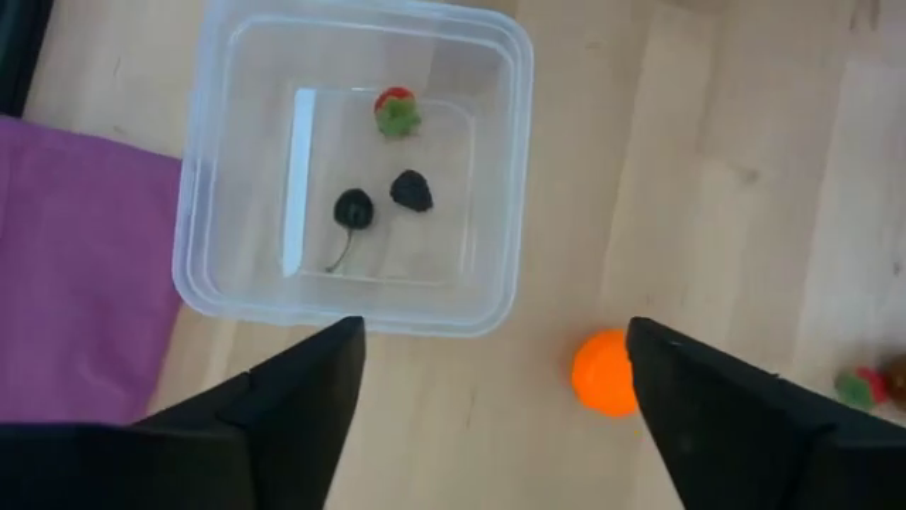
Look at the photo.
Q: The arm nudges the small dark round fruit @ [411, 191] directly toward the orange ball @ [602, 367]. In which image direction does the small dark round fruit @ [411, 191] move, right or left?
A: right
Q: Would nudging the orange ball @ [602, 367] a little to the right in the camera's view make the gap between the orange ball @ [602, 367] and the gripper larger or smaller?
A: larger
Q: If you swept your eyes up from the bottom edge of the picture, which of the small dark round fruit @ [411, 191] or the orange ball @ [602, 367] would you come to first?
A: the orange ball
